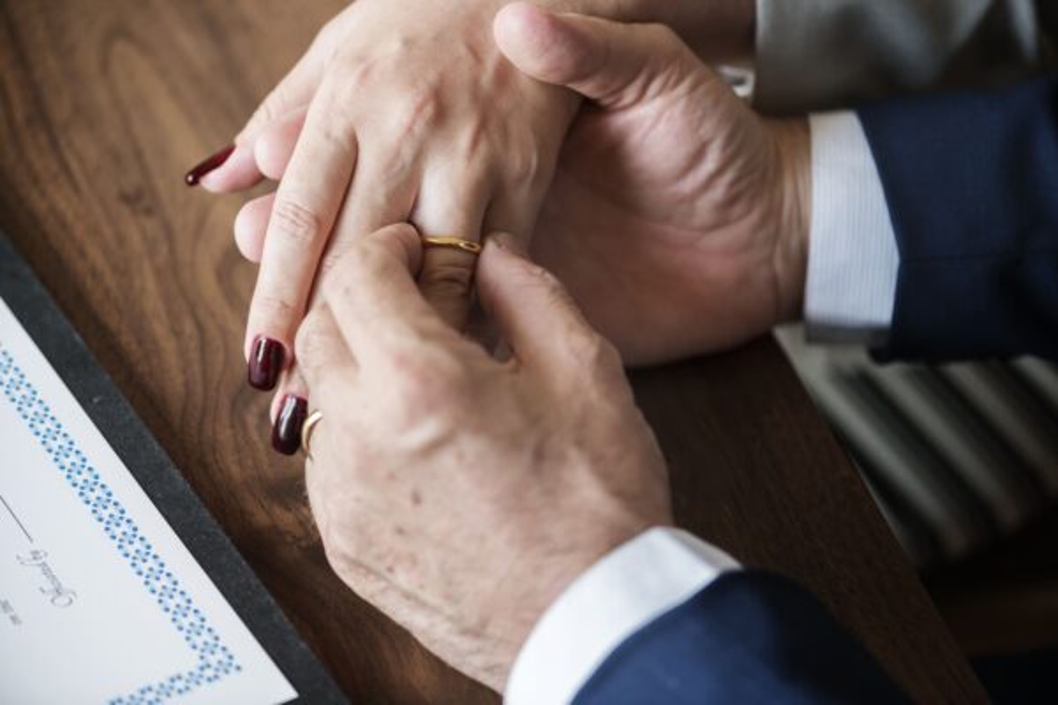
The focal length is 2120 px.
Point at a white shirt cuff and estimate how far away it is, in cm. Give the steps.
Pixel: (849, 237)
Endpoints: (840, 113), (854, 341)
Apparent span = sqrt((854 - 840)**2 + (341 - 113)**2) = 228 px
Actual span ~ 7.3 cm
Depth = focal length * actual span / apparent span = 2120 * 7.3 / 228 = 67.9 cm
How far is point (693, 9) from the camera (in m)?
0.707
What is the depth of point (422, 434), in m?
0.531
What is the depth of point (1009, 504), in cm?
75.6
